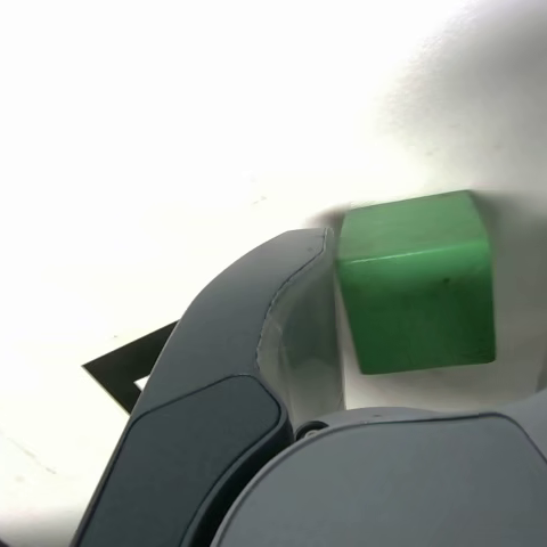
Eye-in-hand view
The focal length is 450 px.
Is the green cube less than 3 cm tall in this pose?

Nope

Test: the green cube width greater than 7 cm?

Nope

